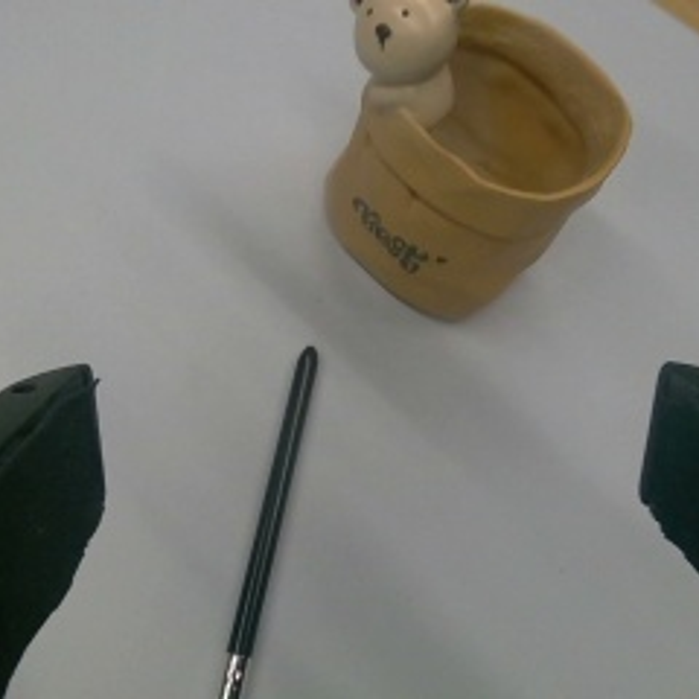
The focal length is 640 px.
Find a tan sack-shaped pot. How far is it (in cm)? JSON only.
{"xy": [452, 196], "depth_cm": 18.1}
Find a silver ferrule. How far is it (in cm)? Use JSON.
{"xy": [234, 662], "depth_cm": 18.8}
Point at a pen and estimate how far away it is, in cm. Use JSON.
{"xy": [307, 362], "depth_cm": 22.7}
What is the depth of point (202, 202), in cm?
25.2
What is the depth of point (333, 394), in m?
0.226
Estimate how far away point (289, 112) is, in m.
0.276
